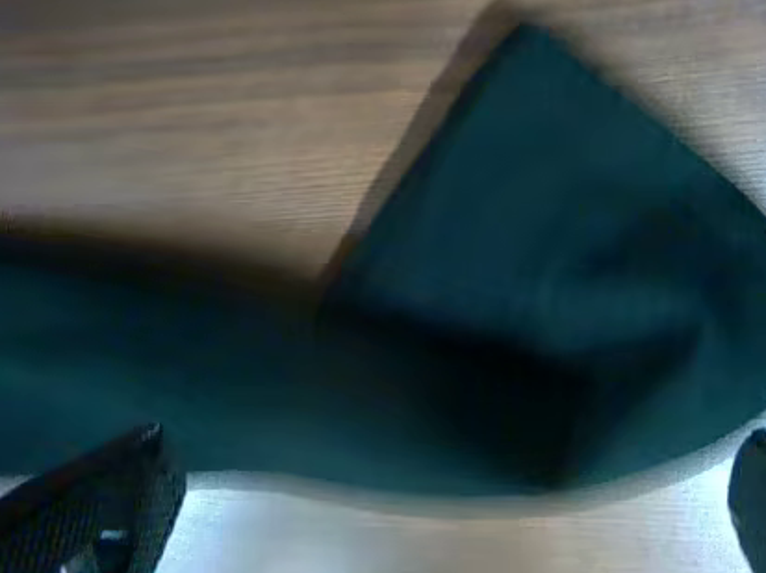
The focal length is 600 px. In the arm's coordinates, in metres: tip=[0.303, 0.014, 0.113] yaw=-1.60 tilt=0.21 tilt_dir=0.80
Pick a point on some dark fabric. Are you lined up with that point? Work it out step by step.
Dark fabric: at (577, 312)
Spot straight below the gripper: (508, 247)
Gap right in the picture ≈ 0.024 m
Gap up in the picture ≈ -0.020 m
Picture right, in the arm's axes = (cos(yaw), sin(yaw)) = (cos(-1.60), sin(-1.60)) = (-0.029, -1.000)
Picture up, in the arm's axes = (-sin(yaw), cos(yaw)) = (1.000, -0.029)
Move = gap right × picture right + gap up × picture up = 0.024 × (-0.029, -1.000) + (-0.020) × (1.000, -0.029) = (-0.021, -0.023) m
Target = tip + move = (0.303, 0.014) + (-0.021, -0.023) = (0.282, -0.009) m
Distance to move = √((-0.021)² + (-0.023)²) = 0.031 m
Lined up (within 0.02 m)? 0.031 ≥ 0.02, so no
